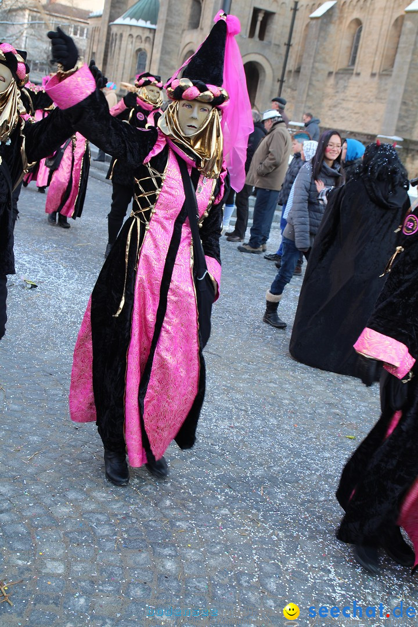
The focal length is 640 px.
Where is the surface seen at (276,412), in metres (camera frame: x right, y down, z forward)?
(0.52, 0.75, 4.84)

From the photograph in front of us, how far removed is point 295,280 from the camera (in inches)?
368

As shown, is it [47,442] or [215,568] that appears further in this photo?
[47,442]

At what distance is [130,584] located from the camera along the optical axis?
268 cm

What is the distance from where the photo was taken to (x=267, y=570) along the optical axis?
296 cm

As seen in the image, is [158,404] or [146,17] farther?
[146,17]

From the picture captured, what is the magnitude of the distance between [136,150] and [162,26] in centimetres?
3875

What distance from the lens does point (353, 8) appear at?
32.9 m

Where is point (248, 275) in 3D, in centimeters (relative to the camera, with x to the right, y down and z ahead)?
(56, -54, 905)

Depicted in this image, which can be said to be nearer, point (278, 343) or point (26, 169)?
point (26, 169)

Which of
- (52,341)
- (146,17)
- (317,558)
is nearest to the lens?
(317,558)

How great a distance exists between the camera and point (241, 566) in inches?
116

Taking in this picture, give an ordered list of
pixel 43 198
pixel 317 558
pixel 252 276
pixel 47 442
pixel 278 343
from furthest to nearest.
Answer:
pixel 43 198
pixel 252 276
pixel 278 343
pixel 47 442
pixel 317 558

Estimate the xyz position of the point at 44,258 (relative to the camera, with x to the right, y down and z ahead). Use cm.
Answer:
(-205, -69, 793)

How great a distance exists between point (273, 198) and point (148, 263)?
287 inches

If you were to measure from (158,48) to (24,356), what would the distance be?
37605 millimetres

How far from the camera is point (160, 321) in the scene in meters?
3.26

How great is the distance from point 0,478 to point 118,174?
17.1 feet

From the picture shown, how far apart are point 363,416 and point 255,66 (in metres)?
37.4

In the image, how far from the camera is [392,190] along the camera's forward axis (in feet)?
17.5

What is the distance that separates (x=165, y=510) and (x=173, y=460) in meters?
0.57

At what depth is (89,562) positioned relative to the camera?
2.76 metres

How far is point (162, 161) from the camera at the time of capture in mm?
3240
